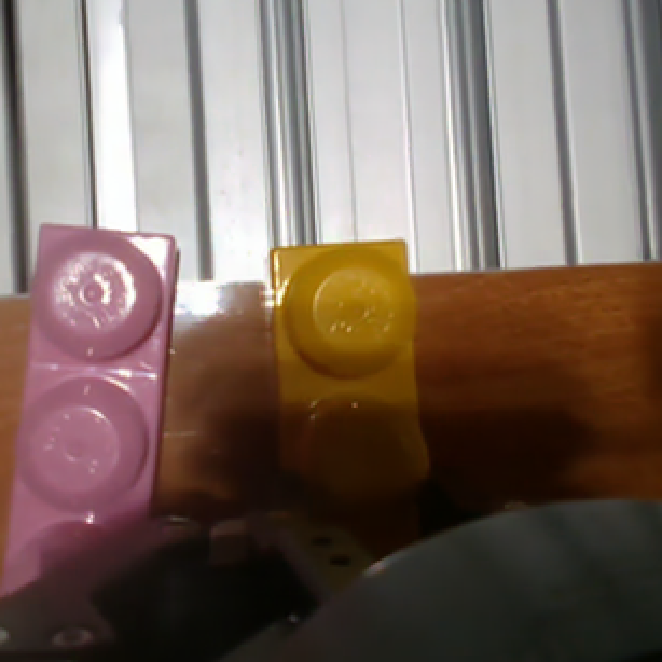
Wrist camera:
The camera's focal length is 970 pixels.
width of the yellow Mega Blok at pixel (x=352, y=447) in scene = 3 centimeters.
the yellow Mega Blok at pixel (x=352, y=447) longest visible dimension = 5 centimeters.
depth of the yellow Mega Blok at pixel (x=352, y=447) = 19 centimeters.
